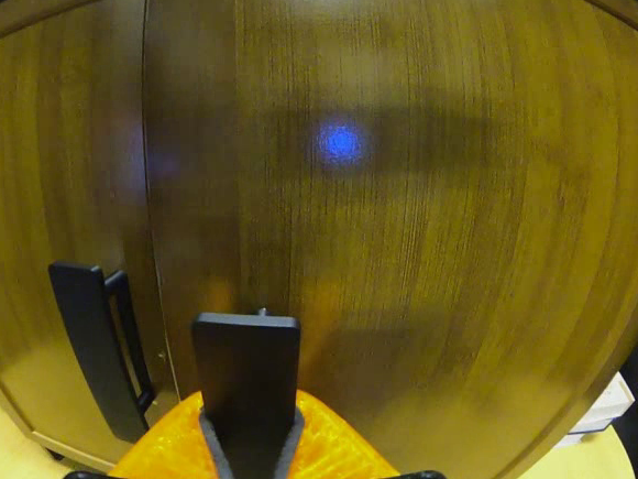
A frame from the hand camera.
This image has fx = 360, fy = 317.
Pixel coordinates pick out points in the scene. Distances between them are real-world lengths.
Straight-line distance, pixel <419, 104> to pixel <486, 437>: 205 millimetres.
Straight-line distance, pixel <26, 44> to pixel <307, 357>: 216 millimetres.
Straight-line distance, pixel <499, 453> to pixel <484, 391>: 84 millimetres.
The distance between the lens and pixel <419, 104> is 107 millimetres.
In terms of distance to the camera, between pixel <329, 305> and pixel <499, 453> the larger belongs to pixel <499, 453>.
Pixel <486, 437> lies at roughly 164 millimetres from the camera.
